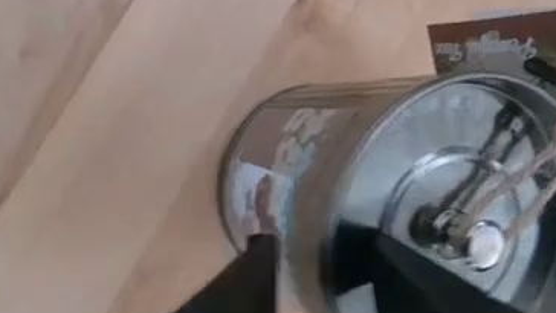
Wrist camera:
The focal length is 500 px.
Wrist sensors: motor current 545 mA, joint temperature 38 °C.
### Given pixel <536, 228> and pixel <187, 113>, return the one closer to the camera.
pixel <536, 228>

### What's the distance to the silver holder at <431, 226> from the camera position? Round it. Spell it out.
eleven centimetres

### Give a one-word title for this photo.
Canister

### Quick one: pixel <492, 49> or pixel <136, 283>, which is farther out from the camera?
pixel <136, 283>

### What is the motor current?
The motor current is 545 mA.

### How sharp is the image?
Quite blurry and low-resolution

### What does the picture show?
A shiny metal canister with a knob and string on its end sits on a pale wooden surface, with dark gripper parts at the bottom edge.

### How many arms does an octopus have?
An octopus has eight arms.

